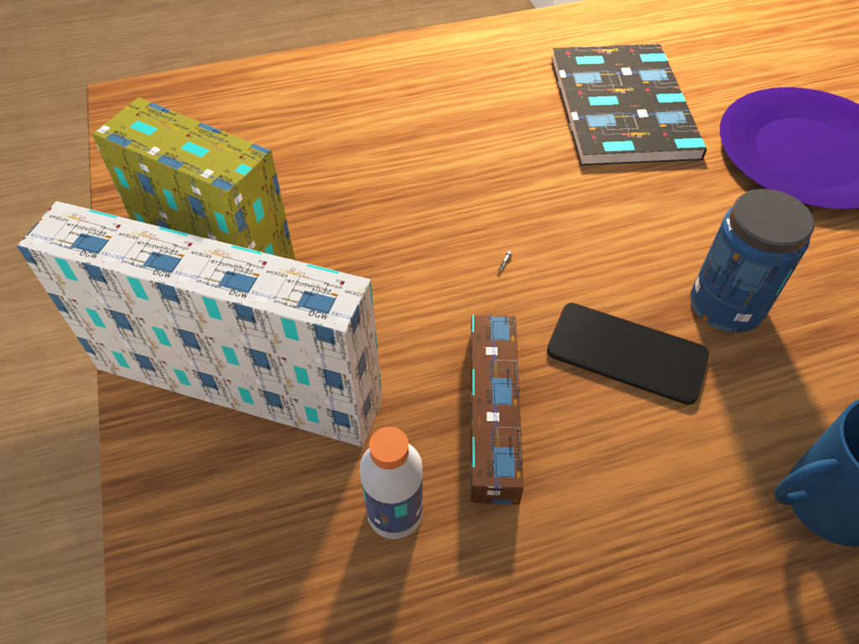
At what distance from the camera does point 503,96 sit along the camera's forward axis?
3.386ft

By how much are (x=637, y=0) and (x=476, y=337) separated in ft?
2.451

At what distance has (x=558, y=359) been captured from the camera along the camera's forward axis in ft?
2.504

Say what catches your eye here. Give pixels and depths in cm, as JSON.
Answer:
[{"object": "plate", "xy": [797, 143], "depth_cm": 96.6}, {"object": "mug", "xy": [832, 487], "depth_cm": 61.0}]

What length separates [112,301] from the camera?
24.88 inches

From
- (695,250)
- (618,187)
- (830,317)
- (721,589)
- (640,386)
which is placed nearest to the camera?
(721,589)

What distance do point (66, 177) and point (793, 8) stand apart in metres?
1.609

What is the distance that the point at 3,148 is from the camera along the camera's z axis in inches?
73.78

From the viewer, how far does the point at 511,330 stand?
0.744 metres

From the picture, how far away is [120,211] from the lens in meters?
0.896

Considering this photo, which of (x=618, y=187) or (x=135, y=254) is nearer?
(x=135, y=254)

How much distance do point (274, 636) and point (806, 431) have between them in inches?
20.82

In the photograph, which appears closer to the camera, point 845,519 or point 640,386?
point 845,519

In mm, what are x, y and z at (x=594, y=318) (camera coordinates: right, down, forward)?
(177, -4, 789)

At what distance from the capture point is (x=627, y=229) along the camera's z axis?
2.883 ft

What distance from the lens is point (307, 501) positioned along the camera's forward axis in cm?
67.4

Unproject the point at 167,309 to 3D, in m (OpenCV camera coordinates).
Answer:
(-0.218, -0.011, 0.612)

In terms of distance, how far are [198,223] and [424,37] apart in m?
0.589
